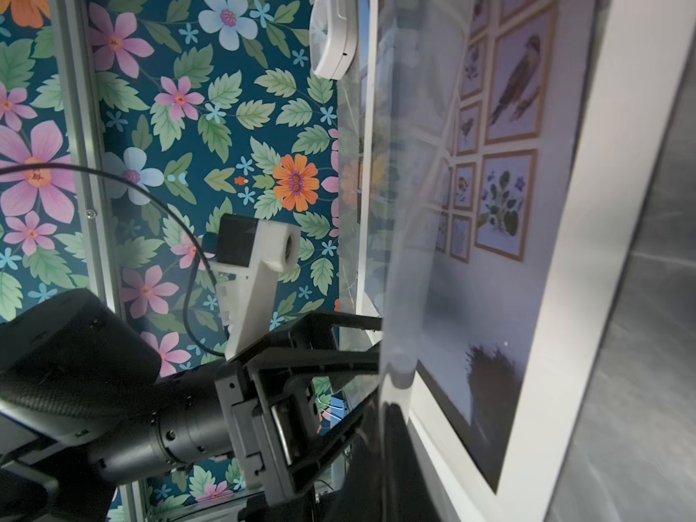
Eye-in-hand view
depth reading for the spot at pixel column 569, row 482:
11.2 cm
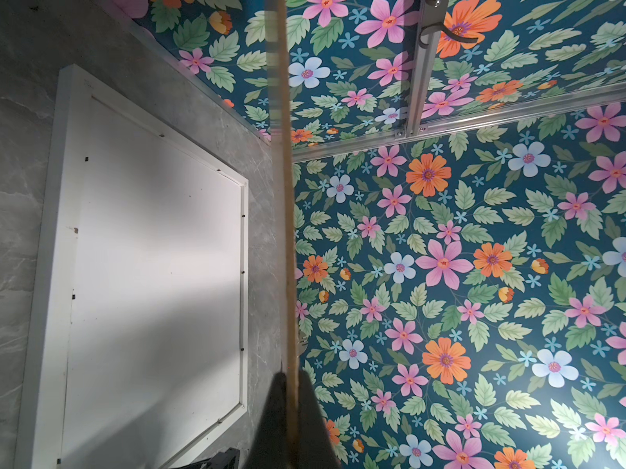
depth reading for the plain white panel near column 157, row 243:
33.4 cm
